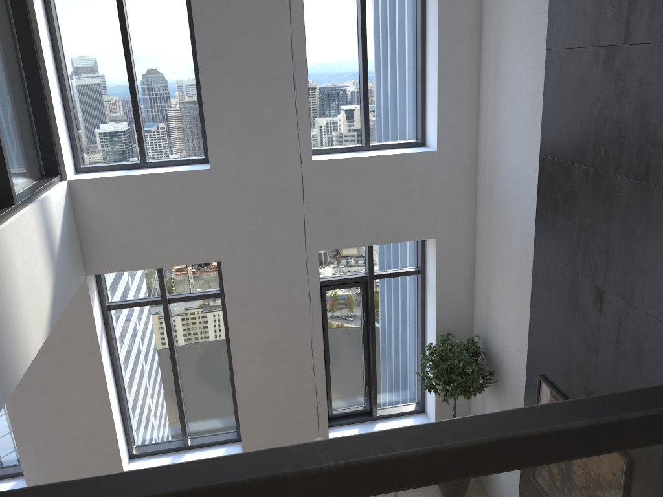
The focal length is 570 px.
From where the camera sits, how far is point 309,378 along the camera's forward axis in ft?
21.0

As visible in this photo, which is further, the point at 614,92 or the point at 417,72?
the point at 417,72

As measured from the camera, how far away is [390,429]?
0.67 m

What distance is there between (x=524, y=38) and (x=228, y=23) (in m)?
2.60

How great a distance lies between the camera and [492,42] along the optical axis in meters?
5.44

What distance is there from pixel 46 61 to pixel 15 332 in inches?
103

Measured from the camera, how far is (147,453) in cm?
669

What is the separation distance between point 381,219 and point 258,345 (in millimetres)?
1893

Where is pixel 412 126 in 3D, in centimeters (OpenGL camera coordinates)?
(89, 133, -627)

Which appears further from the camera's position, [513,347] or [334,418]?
[334,418]

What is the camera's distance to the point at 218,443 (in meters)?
6.83

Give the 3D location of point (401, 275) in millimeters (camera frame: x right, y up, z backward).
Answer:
(819, -313, -6697)

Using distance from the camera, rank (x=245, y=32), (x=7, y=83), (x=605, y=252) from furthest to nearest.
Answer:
(x=245, y=32) → (x=7, y=83) → (x=605, y=252)

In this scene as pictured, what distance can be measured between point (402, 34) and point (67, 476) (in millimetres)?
5910

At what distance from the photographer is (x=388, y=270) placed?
6.72m

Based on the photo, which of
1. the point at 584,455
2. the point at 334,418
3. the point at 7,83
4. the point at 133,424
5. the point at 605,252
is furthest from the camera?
the point at 334,418

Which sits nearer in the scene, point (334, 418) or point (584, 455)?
point (584, 455)

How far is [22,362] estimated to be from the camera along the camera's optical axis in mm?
3807

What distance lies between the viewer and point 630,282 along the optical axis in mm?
3396

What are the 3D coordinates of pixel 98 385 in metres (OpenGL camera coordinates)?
(-2.42, -1.42, -5.97)

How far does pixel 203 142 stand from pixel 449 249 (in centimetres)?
284

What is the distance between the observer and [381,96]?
6.11 m

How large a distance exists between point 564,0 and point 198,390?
5389 millimetres
